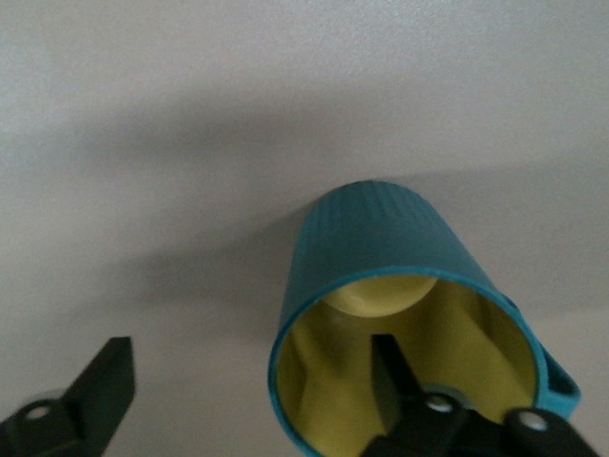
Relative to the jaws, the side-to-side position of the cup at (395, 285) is 0.069 meters to the right.
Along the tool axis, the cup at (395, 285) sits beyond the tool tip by 0.064 meters.
